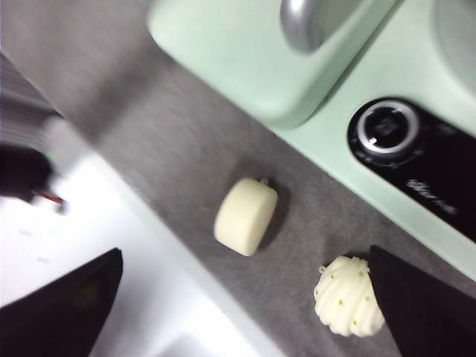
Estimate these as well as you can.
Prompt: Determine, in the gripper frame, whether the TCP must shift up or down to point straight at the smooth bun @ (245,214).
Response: down

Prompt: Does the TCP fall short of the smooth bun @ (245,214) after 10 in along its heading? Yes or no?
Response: no

